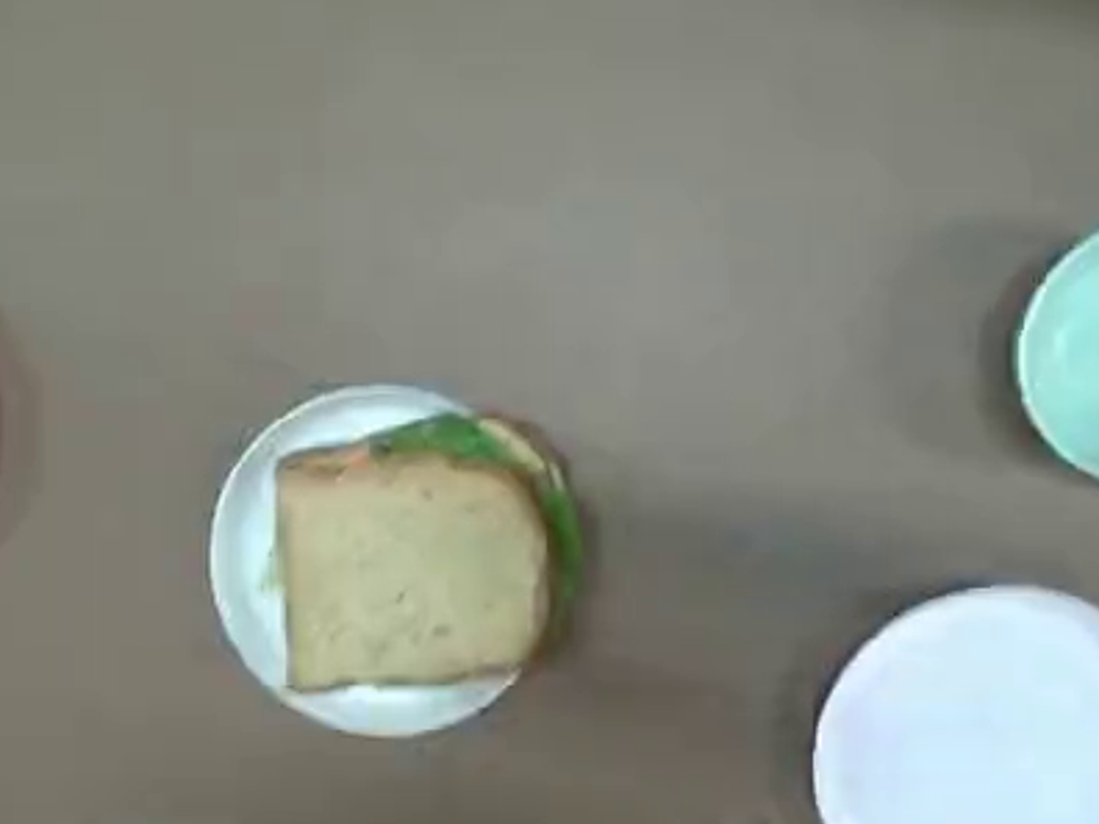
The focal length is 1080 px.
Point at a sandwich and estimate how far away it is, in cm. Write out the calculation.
Position in the image: (431, 534)
Endpoints: (278, 565), (579, 537)
Size in pixels = sqrt((579 - 278)**2 + (565 - 537)**2) = 302 px
Real size ~ 14.8 cm
Depth = focal length * real size / size in pixels = 1080 * 14.8 / 302 = 52.9 cm
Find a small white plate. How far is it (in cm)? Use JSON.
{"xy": [1006, 742], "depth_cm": 55.4}
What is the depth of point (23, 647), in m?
0.618
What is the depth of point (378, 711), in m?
0.586
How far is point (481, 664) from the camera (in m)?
0.494
